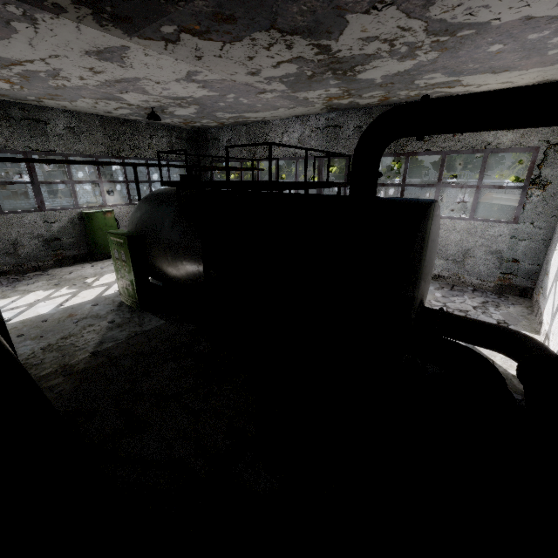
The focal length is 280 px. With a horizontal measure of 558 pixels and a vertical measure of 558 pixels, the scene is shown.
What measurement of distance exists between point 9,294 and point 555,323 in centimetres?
1709

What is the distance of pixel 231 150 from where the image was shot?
54.7ft

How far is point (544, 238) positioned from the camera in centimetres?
952

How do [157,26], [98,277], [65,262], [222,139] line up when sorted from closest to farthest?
1. [157,26]
2. [98,277]
3. [65,262]
4. [222,139]

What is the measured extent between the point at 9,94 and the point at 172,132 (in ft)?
24.7

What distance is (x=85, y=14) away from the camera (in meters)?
5.11

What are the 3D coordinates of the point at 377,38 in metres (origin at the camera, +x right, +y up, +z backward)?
(2.09, 5.12, -5.94)

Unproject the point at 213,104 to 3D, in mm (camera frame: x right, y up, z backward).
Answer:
(-2687, 7137, -11391)

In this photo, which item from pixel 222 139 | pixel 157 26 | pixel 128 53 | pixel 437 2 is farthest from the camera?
pixel 222 139

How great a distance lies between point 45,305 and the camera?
944cm

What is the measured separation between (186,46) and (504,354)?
9.60 m

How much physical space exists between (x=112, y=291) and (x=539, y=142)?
15.6 m

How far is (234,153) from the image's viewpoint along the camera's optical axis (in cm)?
1661

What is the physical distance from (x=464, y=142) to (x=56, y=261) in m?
18.1

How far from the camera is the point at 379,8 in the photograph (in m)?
4.87

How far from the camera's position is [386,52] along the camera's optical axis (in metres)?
6.60

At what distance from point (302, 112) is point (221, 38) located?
7.66 metres

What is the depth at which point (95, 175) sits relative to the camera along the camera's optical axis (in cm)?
4059

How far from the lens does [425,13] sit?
502 centimetres

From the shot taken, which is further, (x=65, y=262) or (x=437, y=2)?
(x=65, y=262)

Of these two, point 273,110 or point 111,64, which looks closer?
point 111,64

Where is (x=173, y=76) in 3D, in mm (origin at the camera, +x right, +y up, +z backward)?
(-3104, 5988, -8242)

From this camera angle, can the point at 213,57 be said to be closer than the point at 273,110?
Yes
